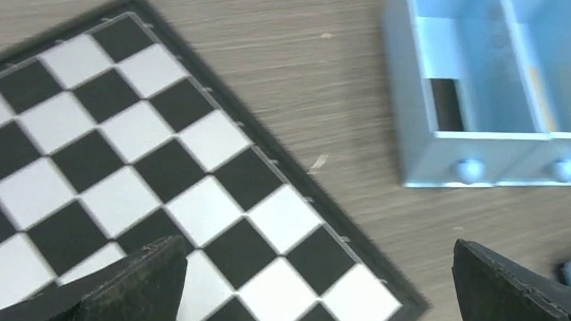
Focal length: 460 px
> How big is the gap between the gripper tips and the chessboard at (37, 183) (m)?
The chessboard at (37, 183) is 0.216m away.
